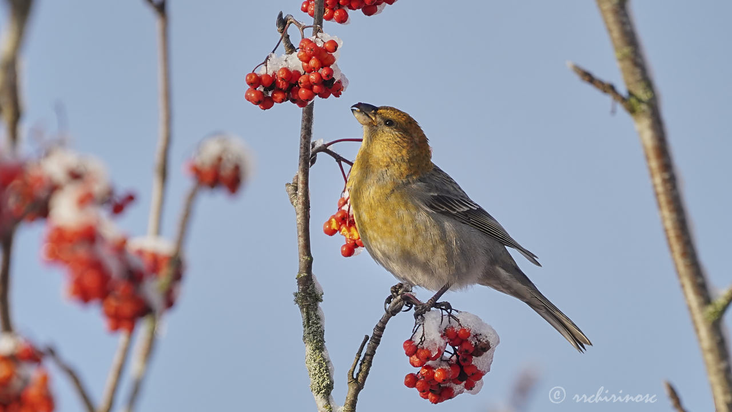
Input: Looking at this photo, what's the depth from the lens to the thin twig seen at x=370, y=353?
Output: approx. 0.603 meters
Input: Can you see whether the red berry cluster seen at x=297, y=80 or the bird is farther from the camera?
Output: the bird
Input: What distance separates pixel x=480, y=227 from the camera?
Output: approx. 0.862 meters
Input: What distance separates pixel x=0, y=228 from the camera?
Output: approx. 0.362 meters
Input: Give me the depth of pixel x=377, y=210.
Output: approx. 0.800 meters
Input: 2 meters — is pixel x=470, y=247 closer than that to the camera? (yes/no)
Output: yes
